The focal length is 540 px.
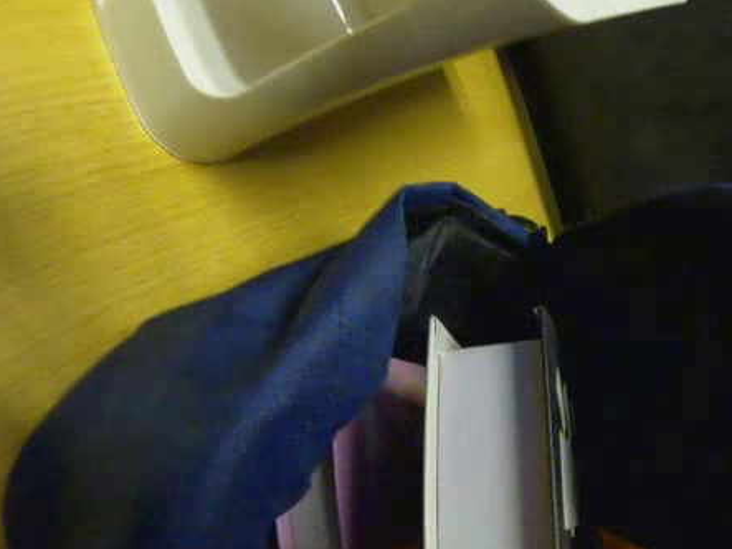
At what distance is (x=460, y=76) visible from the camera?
1.214 feet

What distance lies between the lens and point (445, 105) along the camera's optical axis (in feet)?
1.130

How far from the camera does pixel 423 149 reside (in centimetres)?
30.9

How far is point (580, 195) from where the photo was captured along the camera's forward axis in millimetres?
438

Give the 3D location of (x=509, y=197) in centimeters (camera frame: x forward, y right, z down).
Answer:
(40.4, 11.2, -7.0)

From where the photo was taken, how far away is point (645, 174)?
1.272 ft

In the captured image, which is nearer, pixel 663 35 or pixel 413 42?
pixel 413 42

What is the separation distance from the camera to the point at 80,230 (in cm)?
13.6

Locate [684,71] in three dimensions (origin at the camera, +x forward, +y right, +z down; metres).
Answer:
(0.332, 0.236, -0.190)

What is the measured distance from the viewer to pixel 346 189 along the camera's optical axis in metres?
0.242

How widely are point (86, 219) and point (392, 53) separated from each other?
98 millimetres

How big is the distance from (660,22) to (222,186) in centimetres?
36.0

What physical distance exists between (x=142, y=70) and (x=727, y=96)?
39.6 centimetres

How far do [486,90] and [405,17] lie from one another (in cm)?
32.1

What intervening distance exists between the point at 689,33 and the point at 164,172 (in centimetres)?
38.3

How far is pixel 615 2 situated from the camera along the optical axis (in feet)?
0.420

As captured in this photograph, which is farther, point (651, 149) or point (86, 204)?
point (651, 149)

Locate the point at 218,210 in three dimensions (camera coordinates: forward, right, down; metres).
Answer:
(0.180, -0.052, -0.025)

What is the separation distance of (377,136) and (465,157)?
0.337ft

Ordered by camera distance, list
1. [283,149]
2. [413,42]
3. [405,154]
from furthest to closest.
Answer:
1. [405,154]
2. [283,149]
3. [413,42]

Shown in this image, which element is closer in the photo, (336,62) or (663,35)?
(336,62)

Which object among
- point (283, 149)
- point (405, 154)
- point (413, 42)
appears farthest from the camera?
point (405, 154)

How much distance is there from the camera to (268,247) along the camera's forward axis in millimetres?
196
